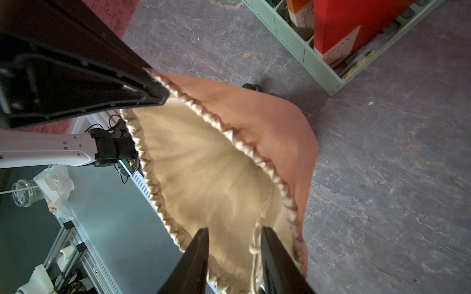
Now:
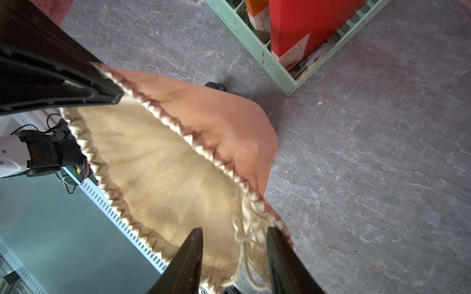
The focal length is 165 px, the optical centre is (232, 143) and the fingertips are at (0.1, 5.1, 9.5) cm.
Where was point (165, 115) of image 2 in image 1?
[206, 112]
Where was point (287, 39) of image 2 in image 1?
[334, 33]
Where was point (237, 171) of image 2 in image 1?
[277, 171]
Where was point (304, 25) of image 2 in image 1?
[354, 16]
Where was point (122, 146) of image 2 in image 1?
[169, 144]
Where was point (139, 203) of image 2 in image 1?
[174, 199]
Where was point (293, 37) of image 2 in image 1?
[341, 30]
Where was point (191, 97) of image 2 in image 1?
[229, 98]
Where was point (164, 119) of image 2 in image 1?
[205, 116]
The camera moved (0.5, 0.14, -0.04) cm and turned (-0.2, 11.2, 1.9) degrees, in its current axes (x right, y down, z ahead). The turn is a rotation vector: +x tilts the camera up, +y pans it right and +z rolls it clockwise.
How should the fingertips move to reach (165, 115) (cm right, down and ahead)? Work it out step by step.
Same point in image 1: (206, 112)
Lens distortion: small
With the camera's turn undone = (206, 112) rotated by (0.2, -11.2, -1.9) degrees = (170, 111)
Shift in x = 170 - 165 = 5 px, too small to triangulate
Estimated depth: about 9.3 cm
Right of the camera = (x - centre x) * depth / focal length = (165 - 232) * 9.3 / 165 = -3.8 cm
Down from the camera = (y - centre y) * depth / focal length = (115 - 143) * 9.3 / 165 = -1.6 cm
Offset = (right, down, depth) - fingertips = (-3.8, -1.6, 9.3) - (0.1, 5.1, 9.5) = (-3.9, -6.7, -0.2) cm
Between the fingers? no
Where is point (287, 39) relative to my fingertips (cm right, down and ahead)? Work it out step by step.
Same point in image 1: (334, 33)
Lens distortion: small
With the camera's turn undone = (334, 33) rotated by (0.2, -11.2, -1.9) degrees = (291, 40)
Shift in x = 291 - 287 = 4 px, too small to triangulate
Estimated depth: about 23.7 cm
Right of the camera: about 8.0 cm
Down from the camera: about -14.0 cm
Offset = (right, down, depth) - fingertips = (8.0, -14.0, 23.7) - (0.1, 5.1, 9.5) = (7.9, -19.1, 14.2) cm
Between the fingers? no
